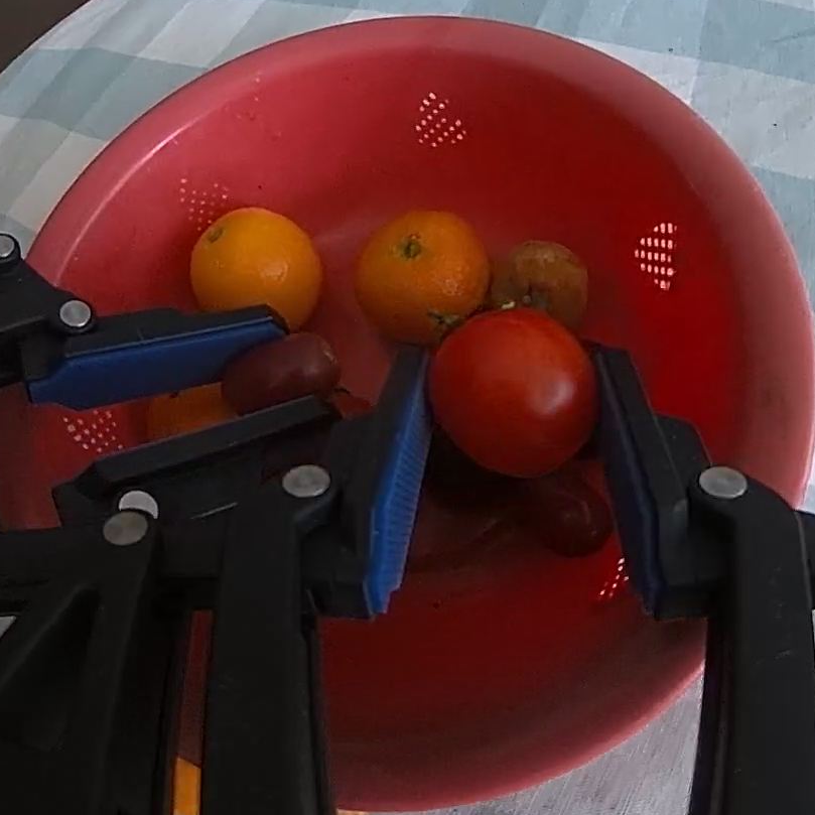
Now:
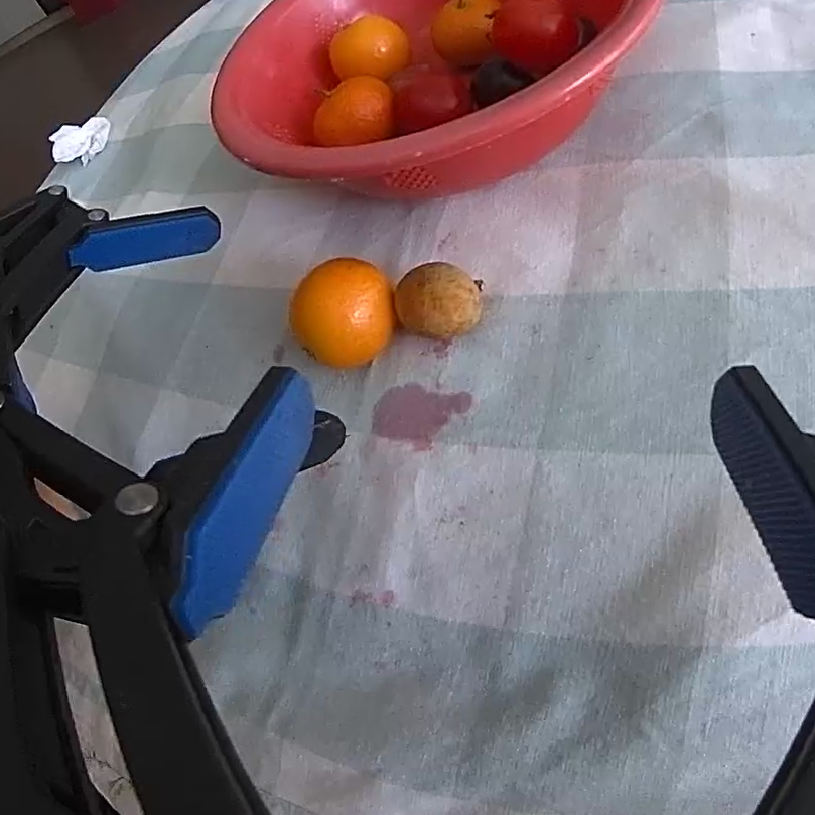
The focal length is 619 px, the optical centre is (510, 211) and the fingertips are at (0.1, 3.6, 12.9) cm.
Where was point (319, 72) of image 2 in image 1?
[177, 280]
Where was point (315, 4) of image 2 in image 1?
[190, 152]
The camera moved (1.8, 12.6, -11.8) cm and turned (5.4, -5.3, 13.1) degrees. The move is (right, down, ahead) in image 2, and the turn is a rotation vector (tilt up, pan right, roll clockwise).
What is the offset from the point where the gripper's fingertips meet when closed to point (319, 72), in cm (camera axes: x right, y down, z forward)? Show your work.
Same point in image 1: (177, 280)
Lens distortion: large, but it mostly cancels out here
With the camera's turn undone = (177, 280) rotated by (-5.4, 5.3, -13.1) degrees = (271, 401)
Disparity in y = 401 − 72 = 329 px
Pixels from centre = 401 − 211 = 190 px
Depth = (focal length × move down − pixels from centre × move ahead) ÷ disparity = (619 × 12.6 − 190 × (-11.8)) ÷ 329 = (7799.4 − (-2242)) ÷ 329 = 10041.4 ÷ 329 = 30.5 cm
Right of the camera ≈ -9.9 cm
Down from the camera ≈ -7.2 cm
From the fingertips = (right, down, depth) − fingertips = (-9.9, -7.2, 30.5) − (0.1, 3.6, 12.9) = (-10.0, -10.8, 17.6) cm
Between the fingers? no
